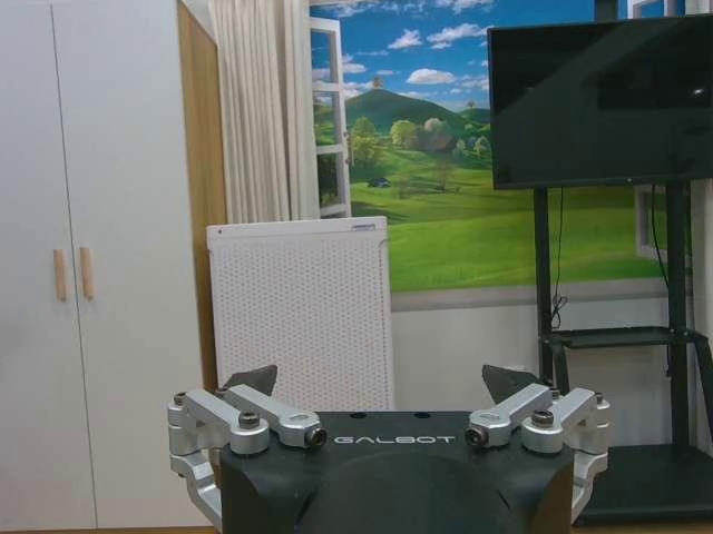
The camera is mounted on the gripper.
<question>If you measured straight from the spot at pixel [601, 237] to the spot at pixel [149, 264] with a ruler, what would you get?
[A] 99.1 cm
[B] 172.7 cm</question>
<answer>B</answer>
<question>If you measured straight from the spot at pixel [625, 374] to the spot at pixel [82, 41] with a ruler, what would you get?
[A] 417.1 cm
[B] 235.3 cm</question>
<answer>B</answer>
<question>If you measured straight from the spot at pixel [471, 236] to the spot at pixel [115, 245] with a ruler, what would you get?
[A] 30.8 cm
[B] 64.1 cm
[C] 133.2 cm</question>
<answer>C</answer>
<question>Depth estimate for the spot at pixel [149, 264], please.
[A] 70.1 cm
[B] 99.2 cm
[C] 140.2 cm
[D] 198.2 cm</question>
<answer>C</answer>
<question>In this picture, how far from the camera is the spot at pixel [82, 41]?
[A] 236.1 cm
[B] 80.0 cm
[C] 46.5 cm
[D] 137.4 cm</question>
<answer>D</answer>
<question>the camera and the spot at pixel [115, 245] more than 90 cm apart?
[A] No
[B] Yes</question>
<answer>B</answer>
